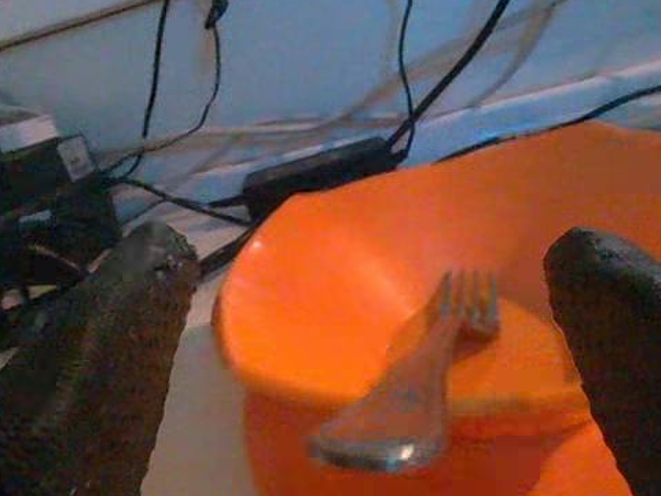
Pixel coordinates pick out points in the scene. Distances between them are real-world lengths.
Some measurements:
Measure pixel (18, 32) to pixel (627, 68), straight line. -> About 543 mm.
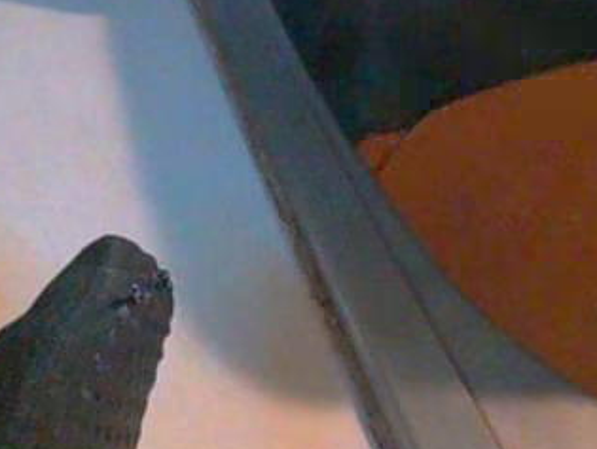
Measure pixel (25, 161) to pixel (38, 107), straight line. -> About 26 mm.
